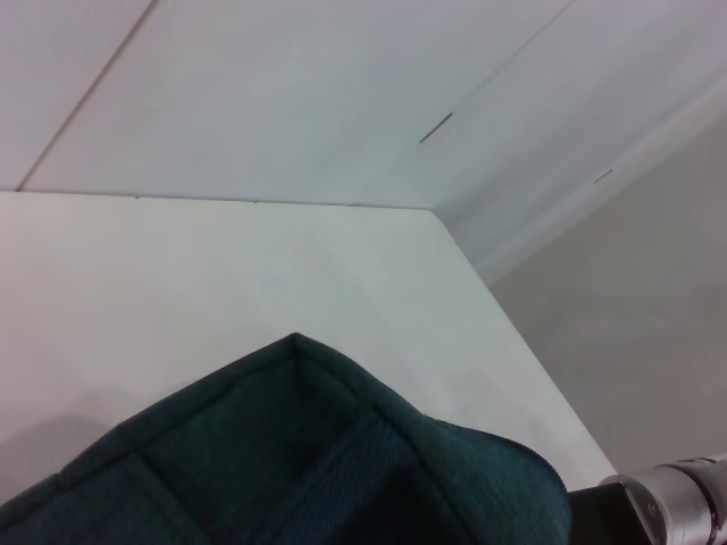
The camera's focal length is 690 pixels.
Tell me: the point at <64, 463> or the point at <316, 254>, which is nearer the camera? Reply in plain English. Of the two, the point at <64, 463> and the point at <316, 254>, the one nearest the camera is the point at <64, 463>.
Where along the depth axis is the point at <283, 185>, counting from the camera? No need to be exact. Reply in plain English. In camera coordinates, the point at <283, 185> has a depth of 60 cm.
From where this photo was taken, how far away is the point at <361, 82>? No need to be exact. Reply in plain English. By my estimate, the point at <361, 82> is 51 cm from the camera.
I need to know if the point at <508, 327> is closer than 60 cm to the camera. No
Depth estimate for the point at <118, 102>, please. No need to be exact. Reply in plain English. Along the camera's viewing axis, the point at <118, 102> is 39 cm out.
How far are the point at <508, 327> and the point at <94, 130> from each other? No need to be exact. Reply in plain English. The distance of the point at <508, 327> from the point at <94, 130> is about 58 cm.
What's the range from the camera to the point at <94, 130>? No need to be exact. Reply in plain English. From the viewpoint of this photo, the point at <94, 130> is 40 cm away.
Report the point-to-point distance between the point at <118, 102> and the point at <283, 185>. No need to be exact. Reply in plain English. The Euclidean distance from the point at <118, 102> to the point at <283, 185> measures 22 cm.
